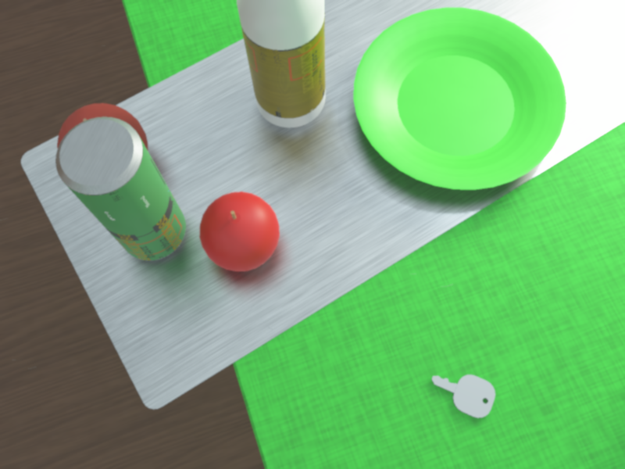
(1) distance from camera to the can at [121, 187]? (Unit: inches) Roughly is fine.
Solution: 15 inches
(2) For this photo, is the key at [469, 394] or the plate at [460, 98] closer to the camera?
Solution: the key
(3) Please tell me the depth of the point at [106, 436] as seen from the camera. (Unit: inches) Roughly is fine.
Solution: 52 inches
